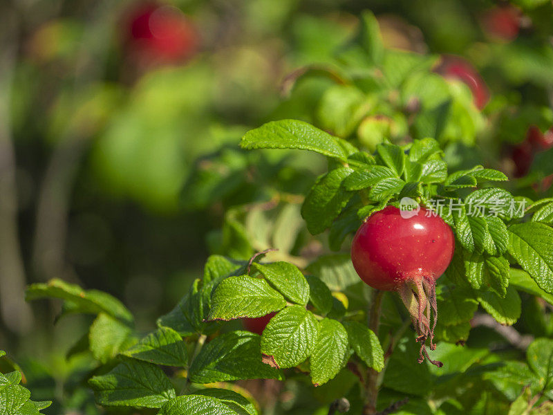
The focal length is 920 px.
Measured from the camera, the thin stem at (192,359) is 21.4 cm away.
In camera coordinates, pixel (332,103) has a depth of 26.9 cm.
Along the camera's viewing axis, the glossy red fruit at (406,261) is 20.1 cm out.
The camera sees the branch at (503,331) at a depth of 26.8 cm.
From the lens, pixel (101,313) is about 23.0 cm away.
